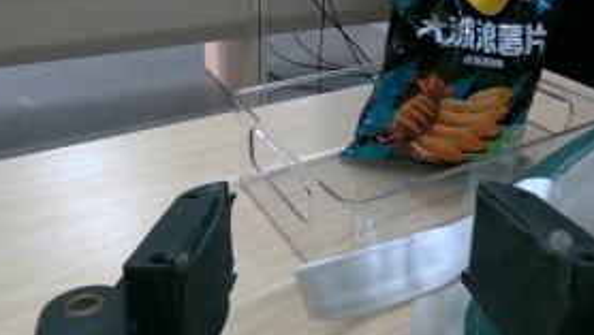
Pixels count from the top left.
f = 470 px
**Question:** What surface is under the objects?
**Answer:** A light wooden tabletop

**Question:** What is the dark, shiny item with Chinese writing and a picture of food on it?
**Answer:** A bag of potato chips

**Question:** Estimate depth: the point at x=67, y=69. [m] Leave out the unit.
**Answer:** 2.16

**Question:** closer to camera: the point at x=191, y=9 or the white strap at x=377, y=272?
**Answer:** white strap at x=377, y=272

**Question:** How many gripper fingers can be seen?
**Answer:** There are two gripper fingers.

